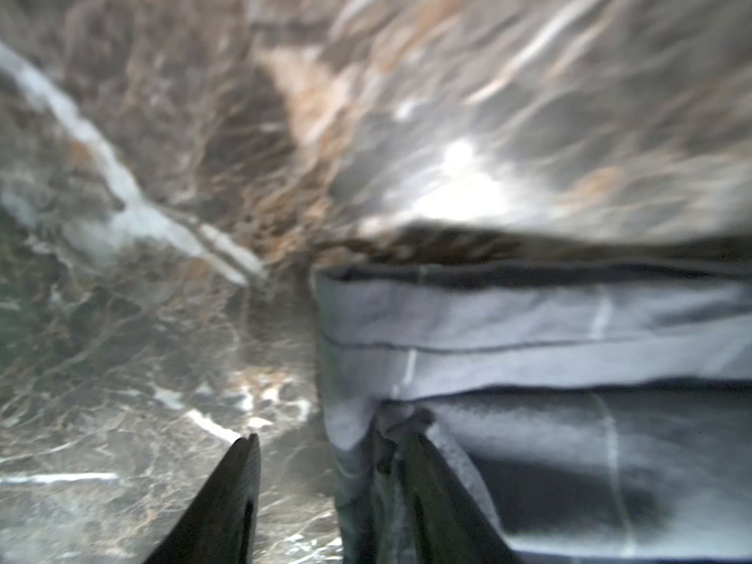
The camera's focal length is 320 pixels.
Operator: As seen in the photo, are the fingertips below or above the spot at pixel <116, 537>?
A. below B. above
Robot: B. above
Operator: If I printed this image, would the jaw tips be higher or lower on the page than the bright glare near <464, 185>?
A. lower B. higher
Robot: A. lower
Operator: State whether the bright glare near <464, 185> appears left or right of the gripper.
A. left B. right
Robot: B. right
